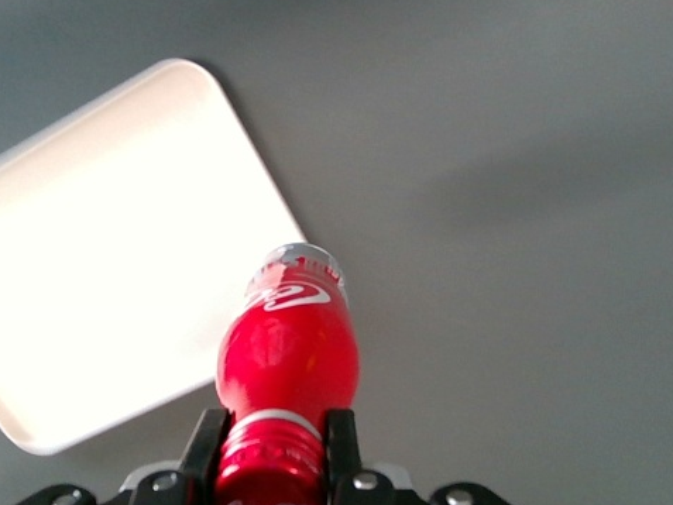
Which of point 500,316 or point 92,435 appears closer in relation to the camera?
point 500,316

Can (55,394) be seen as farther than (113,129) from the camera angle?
Yes

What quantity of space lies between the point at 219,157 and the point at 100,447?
31.9 cm

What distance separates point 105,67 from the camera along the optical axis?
1.393 ft

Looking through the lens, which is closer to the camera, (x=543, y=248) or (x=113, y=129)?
(x=113, y=129)

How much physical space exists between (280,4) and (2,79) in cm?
23.5

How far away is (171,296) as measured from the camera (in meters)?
0.481

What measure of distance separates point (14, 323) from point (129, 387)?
12.1 cm

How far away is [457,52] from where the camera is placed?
0.427m

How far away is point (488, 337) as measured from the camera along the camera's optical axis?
498mm

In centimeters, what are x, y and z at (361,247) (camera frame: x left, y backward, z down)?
(-2.1, -47.2, -0.4)

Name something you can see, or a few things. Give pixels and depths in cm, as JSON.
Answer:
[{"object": "tray", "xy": [75, 265], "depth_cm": 47.1}, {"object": "bottle", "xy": [285, 351], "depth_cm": 16.2}]

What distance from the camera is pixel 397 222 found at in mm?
466

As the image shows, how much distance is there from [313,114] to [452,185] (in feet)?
0.420

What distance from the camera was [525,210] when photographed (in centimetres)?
46.5

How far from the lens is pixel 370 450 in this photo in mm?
534

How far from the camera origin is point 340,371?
17.1 centimetres

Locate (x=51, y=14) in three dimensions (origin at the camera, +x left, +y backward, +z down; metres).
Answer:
(0.224, -0.412, -0.187)
